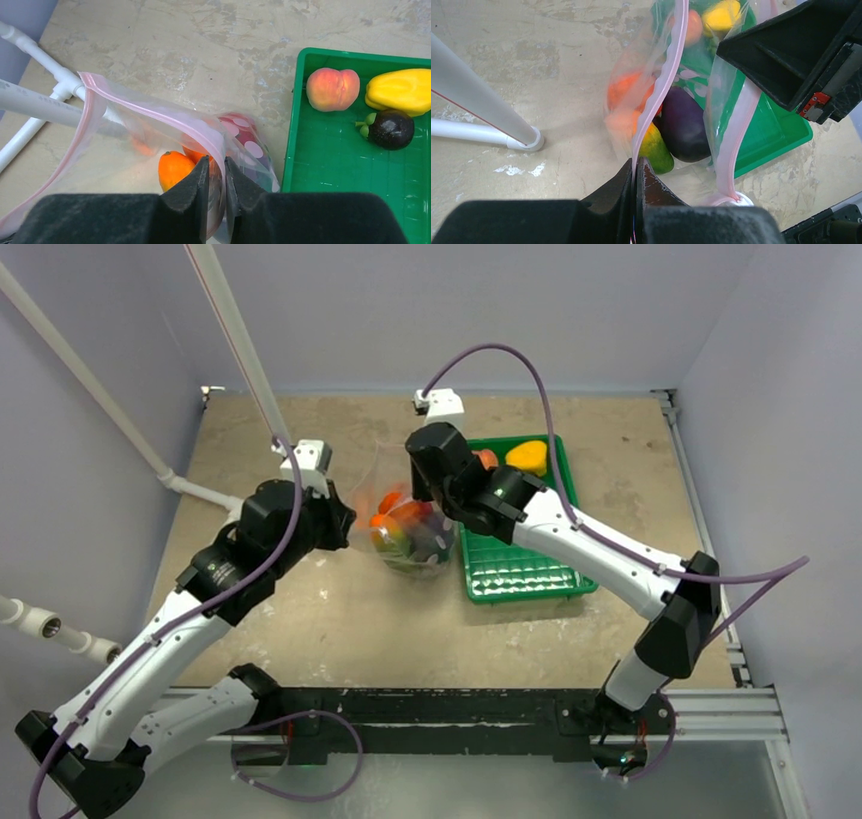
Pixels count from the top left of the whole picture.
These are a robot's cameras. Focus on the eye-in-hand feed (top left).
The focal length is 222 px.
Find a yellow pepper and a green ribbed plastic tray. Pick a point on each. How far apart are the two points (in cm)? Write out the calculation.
Yellow pepper: at (401, 88), depth ≈ 33.2 cm
Green ribbed plastic tray: at (345, 167), depth ≈ 37.1 cm
Difference in the image plane ≈ 14.2 cm
Depth difference = 37.1 − 33.2 = 3.9 cm
Total distance = √(difference in the image plane² + depth difference²) = √(14.2² + 3.9²) = 14.7 cm
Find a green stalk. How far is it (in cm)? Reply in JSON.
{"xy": [372, 118], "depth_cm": 34.0}
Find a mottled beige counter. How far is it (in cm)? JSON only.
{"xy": [204, 51], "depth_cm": 45.6}
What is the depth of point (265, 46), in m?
0.441
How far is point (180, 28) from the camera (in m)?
0.476
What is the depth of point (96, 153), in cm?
43.3
